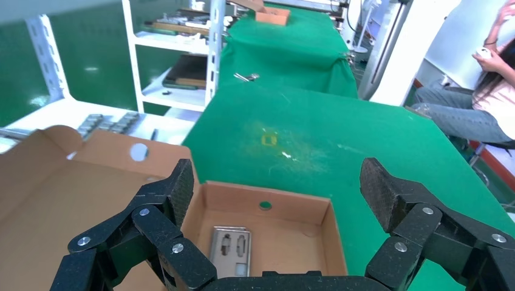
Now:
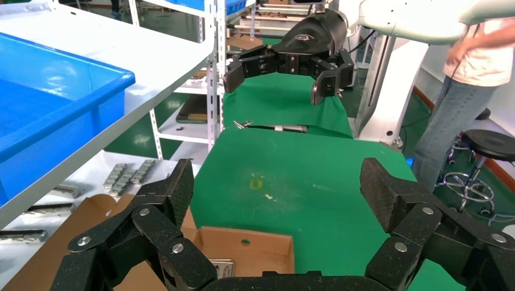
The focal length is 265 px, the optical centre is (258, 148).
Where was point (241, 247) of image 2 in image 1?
[259, 211]
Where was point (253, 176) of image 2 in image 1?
[265, 131]
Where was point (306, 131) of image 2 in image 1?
hidden
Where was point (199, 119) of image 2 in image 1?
[189, 85]
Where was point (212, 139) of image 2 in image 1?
[209, 93]
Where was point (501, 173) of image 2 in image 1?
[492, 161]
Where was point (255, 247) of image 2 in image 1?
[278, 211]
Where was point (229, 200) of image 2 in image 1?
[238, 156]
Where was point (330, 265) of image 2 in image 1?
[376, 239]
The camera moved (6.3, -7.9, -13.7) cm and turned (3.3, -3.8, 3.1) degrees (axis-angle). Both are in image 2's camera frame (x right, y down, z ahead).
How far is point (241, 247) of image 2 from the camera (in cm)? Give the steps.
In image 1: (259, 211)
Lens distortion: small
Without the rotation = (259, 211) rotated by (-3.3, 3.8, -3.1) degrees = (281, 227)
Parallax in x = 281 - 241 = 40 px
Pixels from centre = 281 - 258 = 23 px
Depth = (focal length × move right - pixels from centre × move ahead) / parallax = (265 × 6.3 - 23 × (-13.7)) / 40 = (1669.5 - (-315.1)) / 40 = 1984.6 / 40 = 49.6 cm
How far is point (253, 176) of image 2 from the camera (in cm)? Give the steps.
In image 1: (265, 131)
Lens distortion: small
Without the rotation = (265, 131) rotated by (-3.3, 3.8, -3.1) degrees = (282, 145)
Parallax in y = 145 - 176 = -31 px
Pixels from centre = 145 - 148 = -3 px
Depth = (focal length × move down - pixels from centre × move ahead) / parallax = (265 × (-7.9) - (-3) × (-13.7)) / (-31) = (-2093.5 - 41.1) / (-31) = -2134.6 / (-31) = 68.9 cm
